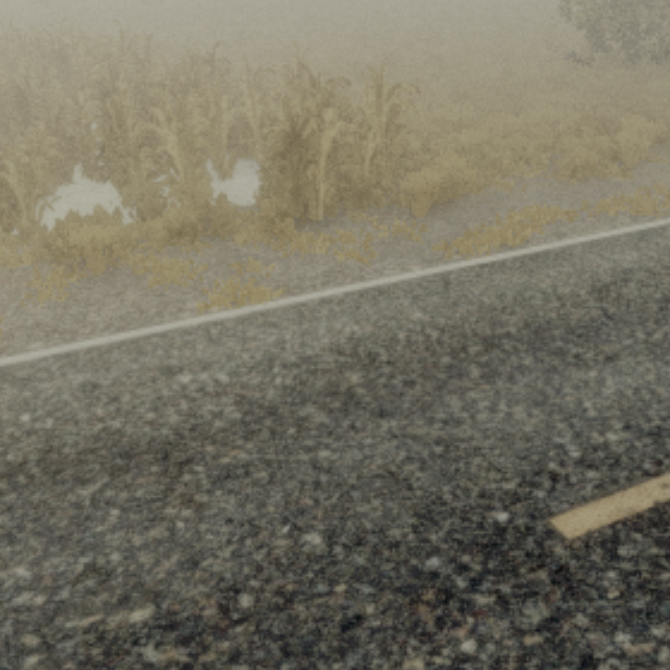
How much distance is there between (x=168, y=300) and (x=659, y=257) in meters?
5.31

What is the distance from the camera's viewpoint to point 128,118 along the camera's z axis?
10.9 m

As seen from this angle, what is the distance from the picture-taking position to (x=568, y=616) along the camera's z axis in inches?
171

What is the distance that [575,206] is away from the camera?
10631 mm

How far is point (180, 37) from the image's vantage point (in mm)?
24989

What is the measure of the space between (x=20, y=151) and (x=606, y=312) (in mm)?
7887

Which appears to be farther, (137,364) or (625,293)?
(625,293)

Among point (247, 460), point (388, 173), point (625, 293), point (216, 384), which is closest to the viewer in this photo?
point (247, 460)

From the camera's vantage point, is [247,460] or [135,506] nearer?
[135,506]

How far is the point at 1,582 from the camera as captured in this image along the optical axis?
175 inches

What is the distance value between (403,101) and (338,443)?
6734 mm

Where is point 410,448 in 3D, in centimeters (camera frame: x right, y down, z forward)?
(49, 71, 550)

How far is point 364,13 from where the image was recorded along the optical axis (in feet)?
109

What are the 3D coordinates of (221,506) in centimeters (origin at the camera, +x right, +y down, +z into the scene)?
(-71, 99, 499)

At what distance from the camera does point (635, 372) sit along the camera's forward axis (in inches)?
251

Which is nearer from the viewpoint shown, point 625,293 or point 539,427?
point 539,427

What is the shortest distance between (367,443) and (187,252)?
4.43 m

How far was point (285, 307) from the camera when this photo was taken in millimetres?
7547

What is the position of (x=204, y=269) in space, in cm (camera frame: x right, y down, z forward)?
(-150, -79, 869)

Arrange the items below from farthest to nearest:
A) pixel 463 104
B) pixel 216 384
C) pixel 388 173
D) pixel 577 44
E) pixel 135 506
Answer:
pixel 577 44 → pixel 463 104 → pixel 388 173 → pixel 216 384 → pixel 135 506

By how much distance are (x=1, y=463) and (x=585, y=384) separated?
4283mm

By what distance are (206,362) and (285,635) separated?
2794 mm

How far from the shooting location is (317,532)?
15.8ft
